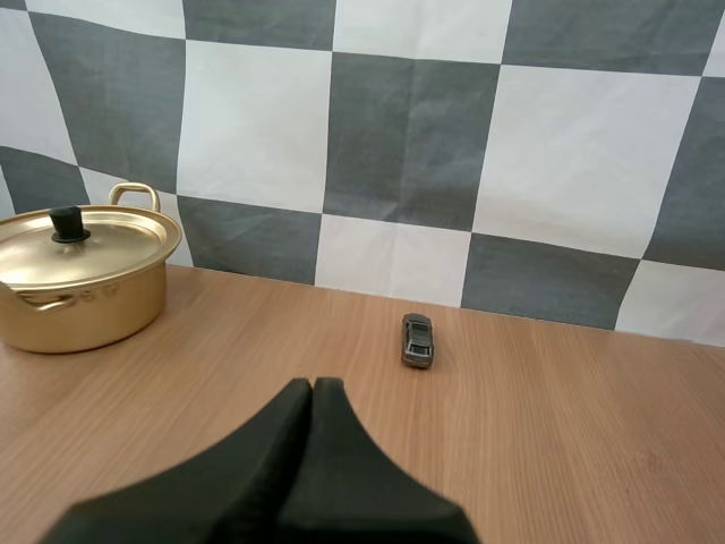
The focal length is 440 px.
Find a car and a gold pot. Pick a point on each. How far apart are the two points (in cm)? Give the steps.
Car: at (416, 354), depth ≈ 35.9 cm
Gold pot: at (82, 266), depth ≈ 33.6 cm
Difference in the image plane ≈ 26.9 cm
Depth difference = 35.9 − 33.6 = 2.3 cm
Distance = √(difference in the image plane² + depth difference²) = √(26.9² + 2.3²) = 27.0 cm
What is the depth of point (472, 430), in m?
0.310
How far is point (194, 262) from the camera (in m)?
0.498
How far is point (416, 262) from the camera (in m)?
0.462
